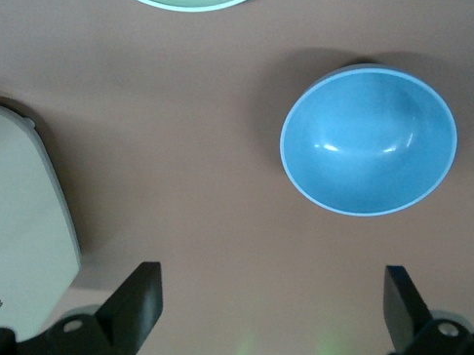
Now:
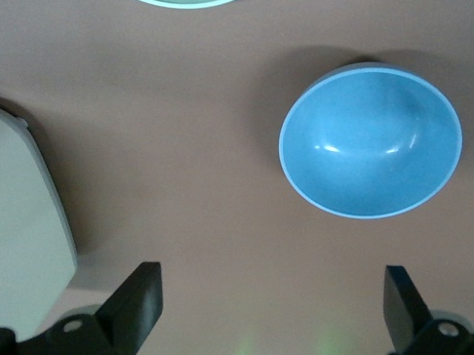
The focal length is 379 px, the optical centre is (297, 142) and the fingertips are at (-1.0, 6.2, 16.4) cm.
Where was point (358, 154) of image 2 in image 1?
[356, 153]
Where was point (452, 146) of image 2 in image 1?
[447, 146]
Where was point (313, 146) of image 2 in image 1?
[313, 145]
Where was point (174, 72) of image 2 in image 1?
[178, 74]
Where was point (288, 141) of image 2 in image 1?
[289, 140]
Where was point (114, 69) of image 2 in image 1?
[120, 71]
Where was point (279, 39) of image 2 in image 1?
[280, 41]
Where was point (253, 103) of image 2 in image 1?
[254, 104]
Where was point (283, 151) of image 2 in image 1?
[284, 150]
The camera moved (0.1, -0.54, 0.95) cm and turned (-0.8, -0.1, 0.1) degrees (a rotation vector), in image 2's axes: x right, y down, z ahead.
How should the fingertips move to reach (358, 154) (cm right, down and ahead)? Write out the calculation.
Same point in image 1: (356, 153)
Lens distortion: small
Without the rotation = (356, 153) rotated by (0.8, 0.1, -0.1) degrees = (357, 148)
Disparity in y = 148 − 154 = -6 px, too small to triangulate
Depth by eye ≈ 33.7 cm
Right of the camera = (x − centre x) × depth ÷ focal length = (358 − 297) × 33.7 ÷ 379 = 5.4 cm
Down from the camera = (y − centre y) × depth ÷ focal length = (154 − 142) × 33.7 ÷ 379 = 1.1 cm
From the fingertips = (right, down, depth) − fingertips = (5.4, 1.1, 33.7) − (-1.0, 6.2, 16.4) = (6.4, -5.1, 17.3) cm
Between the fingers? no
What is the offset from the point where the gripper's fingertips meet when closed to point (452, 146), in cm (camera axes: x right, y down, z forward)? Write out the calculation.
Same point in image 1: (447, 146)
Lens distortion: small
Without the rotation = (447, 146) rotated by (0.8, 0.1, -0.1) degrees = (448, 140)
Disparity in y = 140 − 146 = -6 px, too small to triangulate
Depth by eye ≈ 28.0 cm
Right of the camera = (x − centre x) × depth ÷ focal length = (452 − 297) × 28.0 ÷ 379 = 11.5 cm
Down from the camera = (y − centre y) × depth ÷ focal length = (146 − 142) × 28.0 ÷ 379 = 0.3 cm
From the fingertips = (right, down, depth) − fingertips = (11.5, 0.3, 28.0) − (-1.0, 6.2, 16.4) = (12.5, -5.9, 11.6) cm
Between the fingers? no
